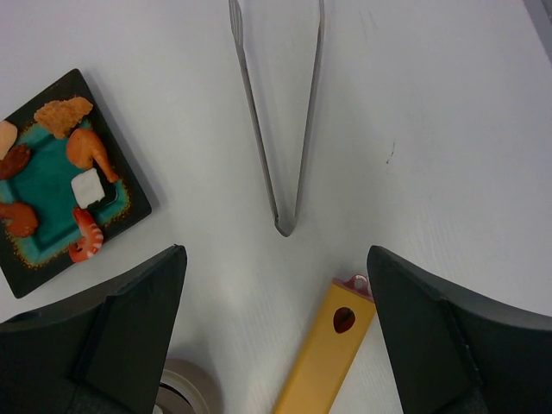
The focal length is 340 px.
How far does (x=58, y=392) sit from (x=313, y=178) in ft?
1.045

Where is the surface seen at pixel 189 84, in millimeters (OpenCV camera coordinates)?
(-106, -150, 397)

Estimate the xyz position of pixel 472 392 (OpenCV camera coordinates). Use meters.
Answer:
(0.041, 0.038, 0.071)

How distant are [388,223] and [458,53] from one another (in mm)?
190

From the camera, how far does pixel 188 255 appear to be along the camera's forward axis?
15.35 inches

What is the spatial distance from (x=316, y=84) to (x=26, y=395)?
1.192 ft

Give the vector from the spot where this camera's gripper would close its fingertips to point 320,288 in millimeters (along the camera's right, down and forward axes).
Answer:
(45, 64, 211)

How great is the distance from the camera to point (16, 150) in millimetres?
409

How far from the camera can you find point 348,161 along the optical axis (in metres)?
0.360

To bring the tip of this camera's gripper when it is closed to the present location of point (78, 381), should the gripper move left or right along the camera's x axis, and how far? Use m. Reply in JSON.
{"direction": "left", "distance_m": 0.041}

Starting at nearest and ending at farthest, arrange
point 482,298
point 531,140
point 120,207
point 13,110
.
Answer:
point 482,298 → point 531,140 → point 120,207 → point 13,110

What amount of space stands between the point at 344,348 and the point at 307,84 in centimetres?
27.9

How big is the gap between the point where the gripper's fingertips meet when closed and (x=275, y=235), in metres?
0.223

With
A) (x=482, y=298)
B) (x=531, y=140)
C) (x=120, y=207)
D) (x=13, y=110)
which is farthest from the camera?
(x=13, y=110)

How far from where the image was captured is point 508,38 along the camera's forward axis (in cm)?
33.6

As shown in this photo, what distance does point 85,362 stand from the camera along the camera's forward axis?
0.074 metres

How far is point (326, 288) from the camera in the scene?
14.15 inches

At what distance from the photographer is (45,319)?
2.83 inches

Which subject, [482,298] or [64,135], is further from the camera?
[64,135]

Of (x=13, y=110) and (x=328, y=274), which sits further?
(x=13, y=110)

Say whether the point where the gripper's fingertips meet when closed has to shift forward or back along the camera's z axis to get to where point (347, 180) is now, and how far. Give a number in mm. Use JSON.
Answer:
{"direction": "forward", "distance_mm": 210}

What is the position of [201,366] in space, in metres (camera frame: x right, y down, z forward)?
(-0.089, 0.178, 0.382)

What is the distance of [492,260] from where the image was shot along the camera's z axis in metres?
0.330

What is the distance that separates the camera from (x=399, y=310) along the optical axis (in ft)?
0.369

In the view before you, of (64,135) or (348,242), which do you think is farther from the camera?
(64,135)

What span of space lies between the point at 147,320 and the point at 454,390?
0.290 feet

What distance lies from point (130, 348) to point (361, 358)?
0.306 metres
